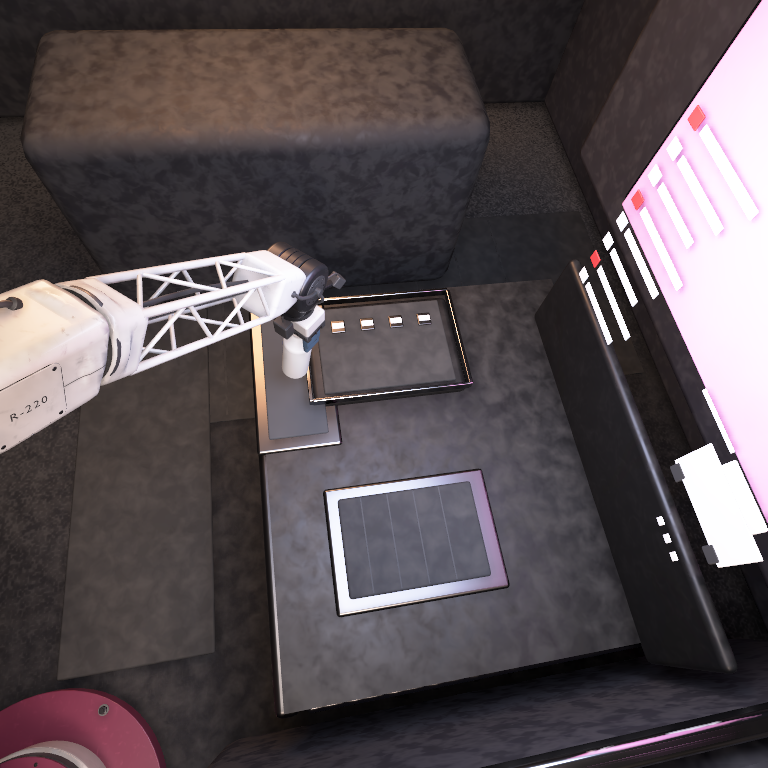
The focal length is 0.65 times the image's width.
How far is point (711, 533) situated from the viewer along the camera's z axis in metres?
0.781

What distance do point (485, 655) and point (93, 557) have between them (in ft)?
3.633

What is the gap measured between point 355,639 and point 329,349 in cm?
65.6

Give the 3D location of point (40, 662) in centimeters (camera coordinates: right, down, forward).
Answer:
(-90.6, 73.5, 135.2)

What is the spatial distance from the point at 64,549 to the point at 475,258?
170.9cm

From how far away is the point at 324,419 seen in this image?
1.222 meters

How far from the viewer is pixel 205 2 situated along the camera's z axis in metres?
1.864

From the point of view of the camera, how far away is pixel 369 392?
122.8 cm

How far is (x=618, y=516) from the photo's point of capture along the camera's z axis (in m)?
1.102

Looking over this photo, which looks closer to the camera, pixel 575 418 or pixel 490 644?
pixel 490 644

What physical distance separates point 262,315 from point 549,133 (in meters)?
2.179

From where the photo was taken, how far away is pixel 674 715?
2.718 feet

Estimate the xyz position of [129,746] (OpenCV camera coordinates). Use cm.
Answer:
(-62.4, 88.9, 125.6)

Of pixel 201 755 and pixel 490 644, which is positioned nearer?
pixel 490 644

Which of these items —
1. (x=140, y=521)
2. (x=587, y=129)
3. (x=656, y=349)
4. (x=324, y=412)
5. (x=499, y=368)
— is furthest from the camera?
(x=587, y=129)

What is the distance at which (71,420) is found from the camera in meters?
1.631

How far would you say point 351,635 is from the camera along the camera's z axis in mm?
1049

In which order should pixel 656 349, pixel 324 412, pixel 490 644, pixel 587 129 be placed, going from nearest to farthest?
pixel 490 644 < pixel 324 412 < pixel 656 349 < pixel 587 129

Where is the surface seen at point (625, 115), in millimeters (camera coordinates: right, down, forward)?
(670, -744, 1420)

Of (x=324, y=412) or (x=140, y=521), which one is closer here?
(x=324, y=412)

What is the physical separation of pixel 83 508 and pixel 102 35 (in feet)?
4.296

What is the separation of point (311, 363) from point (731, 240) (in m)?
0.885

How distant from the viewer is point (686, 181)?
2.484 feet
